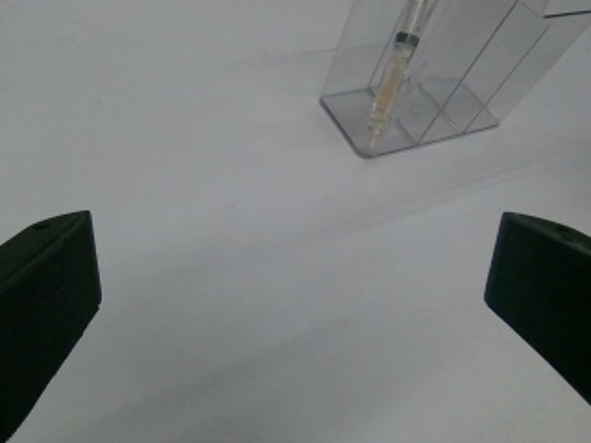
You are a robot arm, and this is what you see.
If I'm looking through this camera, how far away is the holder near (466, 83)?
0.241 m
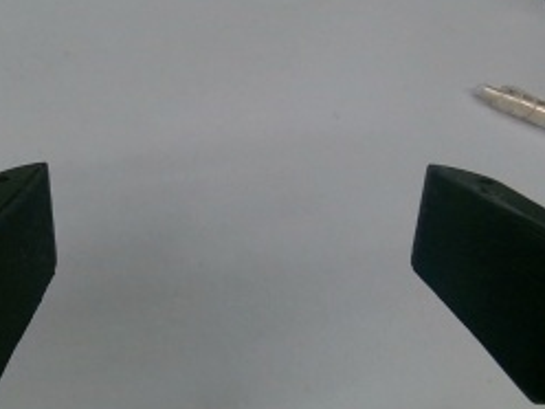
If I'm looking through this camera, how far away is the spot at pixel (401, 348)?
0.204 m
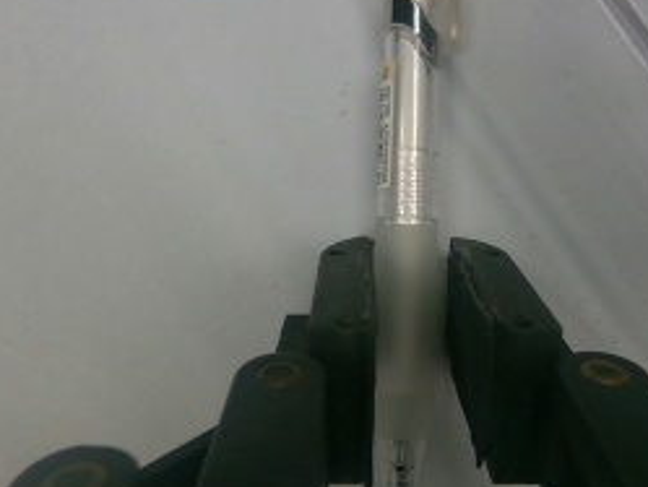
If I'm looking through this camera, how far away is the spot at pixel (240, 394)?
0.066 m
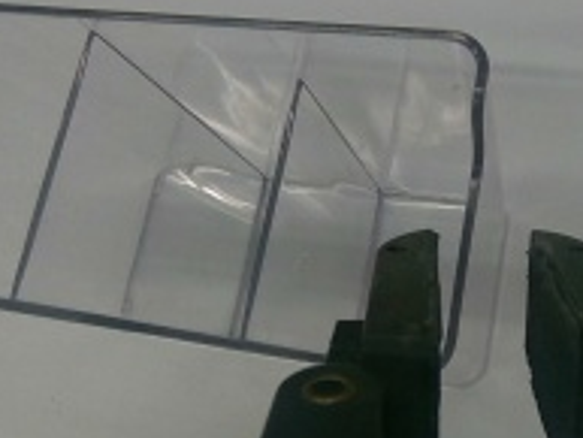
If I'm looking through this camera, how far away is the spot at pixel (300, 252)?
0.230 m
